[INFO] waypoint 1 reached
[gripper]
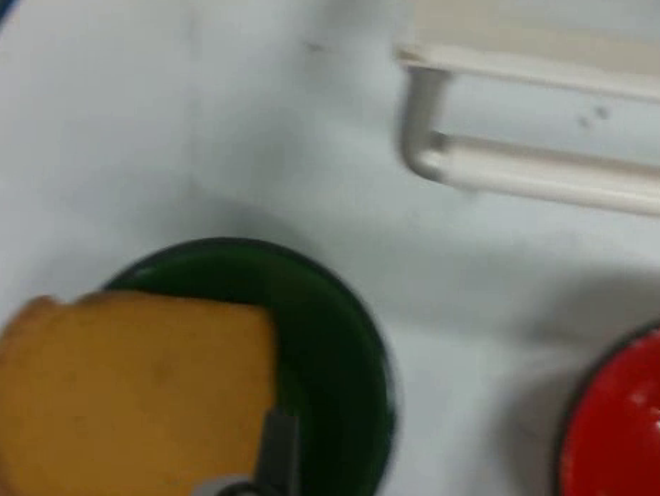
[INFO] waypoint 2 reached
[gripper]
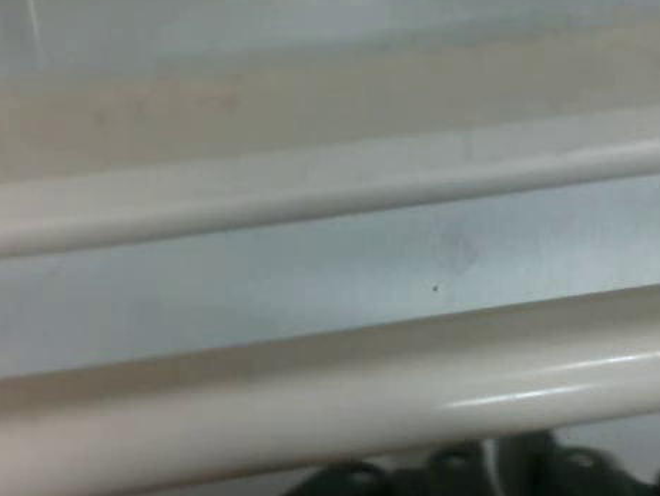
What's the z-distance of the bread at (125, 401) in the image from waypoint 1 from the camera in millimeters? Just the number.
362
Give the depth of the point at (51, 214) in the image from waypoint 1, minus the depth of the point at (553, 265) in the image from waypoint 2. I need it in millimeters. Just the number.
176
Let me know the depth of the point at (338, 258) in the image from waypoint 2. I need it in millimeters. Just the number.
267
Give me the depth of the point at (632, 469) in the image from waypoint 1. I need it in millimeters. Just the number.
419
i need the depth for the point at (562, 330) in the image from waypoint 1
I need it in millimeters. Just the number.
440
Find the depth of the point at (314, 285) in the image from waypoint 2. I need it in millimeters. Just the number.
263
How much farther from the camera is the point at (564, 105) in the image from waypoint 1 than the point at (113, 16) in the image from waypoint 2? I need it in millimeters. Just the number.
184
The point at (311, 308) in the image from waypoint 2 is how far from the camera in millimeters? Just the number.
261
